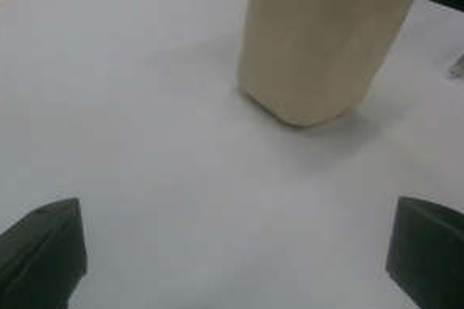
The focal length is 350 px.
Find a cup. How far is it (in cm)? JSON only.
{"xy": [319, 54], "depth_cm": 20.1}
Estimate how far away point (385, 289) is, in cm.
16.8
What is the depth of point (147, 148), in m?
0.220
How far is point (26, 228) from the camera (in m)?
0.078
